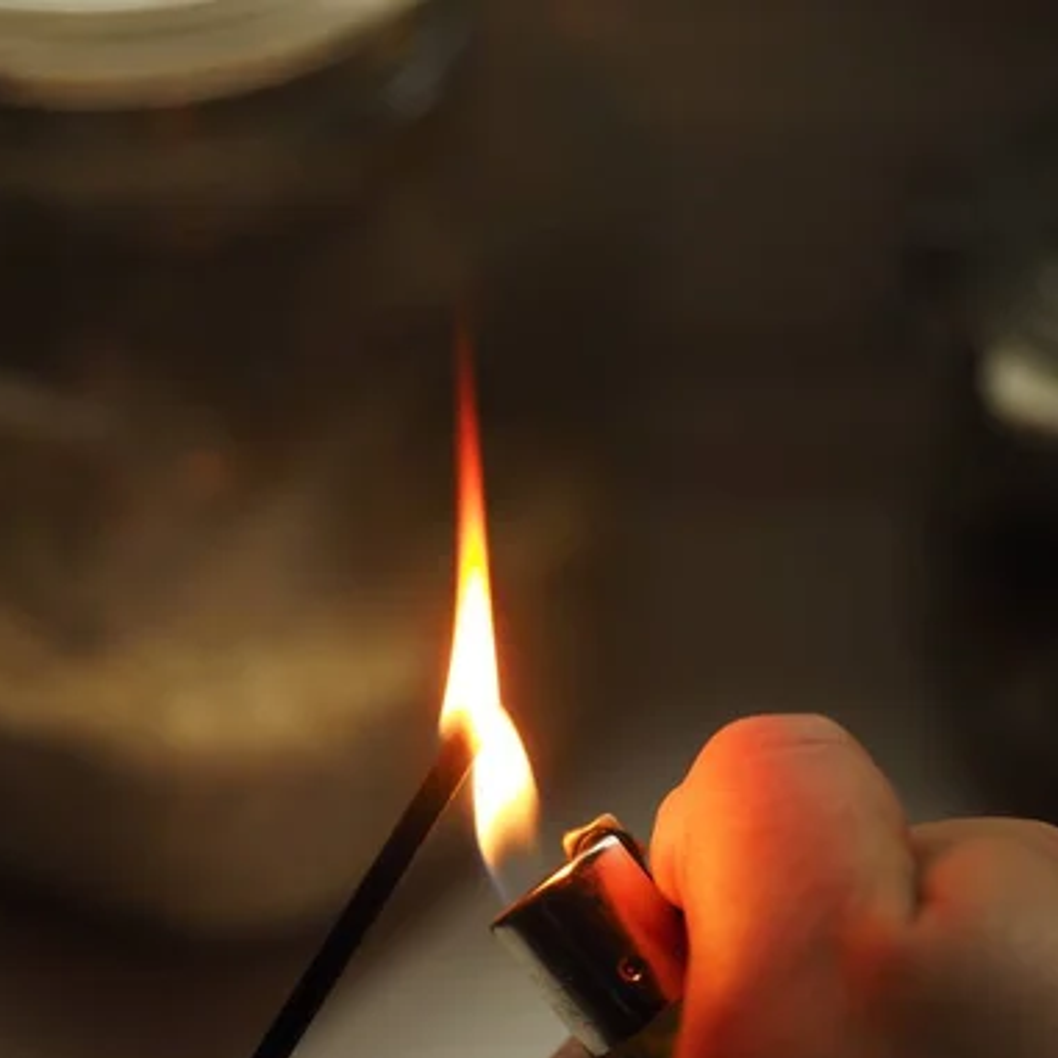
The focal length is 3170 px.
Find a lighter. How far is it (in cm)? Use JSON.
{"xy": [606, 956], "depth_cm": 31.0}
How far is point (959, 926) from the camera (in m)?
0.30
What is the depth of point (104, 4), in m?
0.45
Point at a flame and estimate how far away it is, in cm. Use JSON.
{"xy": [481, 662], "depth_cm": 32.1}
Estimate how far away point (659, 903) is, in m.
0.32
